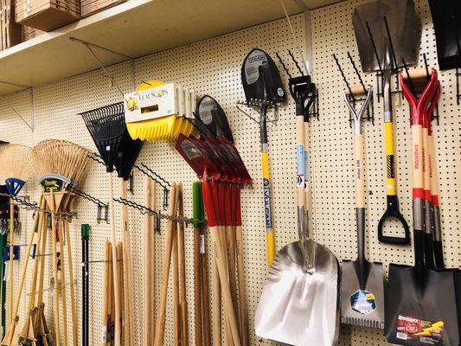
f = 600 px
What is the distance between the camera and the surface at (265,80)? Tell me briefly.
The camera sees the surface at (265,80) at a depth of 2.8m.
How far from the camera would you say the shovel @ (361,270) is? Tell me briefly.
In this image, the depth of the shovel @ (361,270) is roughly 2.6m.
Estimate the camera's range to the black plastic rake head @ (112,137). Tell me briefly.
In this image, the depth of the black plastic rake head @ (112,137) is roughly 3.3m.
